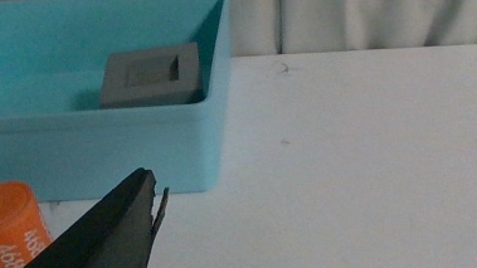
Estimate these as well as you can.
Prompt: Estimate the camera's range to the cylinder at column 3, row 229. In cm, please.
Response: Roughly 32.4 cm.

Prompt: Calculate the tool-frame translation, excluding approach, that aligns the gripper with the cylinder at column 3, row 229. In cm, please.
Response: Left 20.0 cm; down 18.9 cm.

